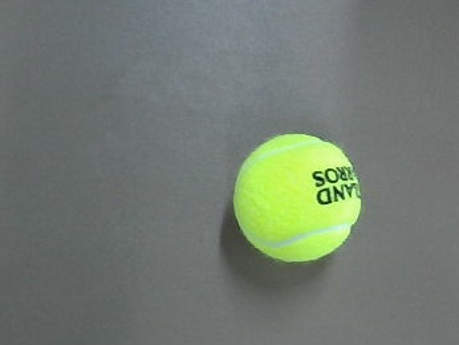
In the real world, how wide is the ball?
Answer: 0.062 m
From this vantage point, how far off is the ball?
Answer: 0.289 m
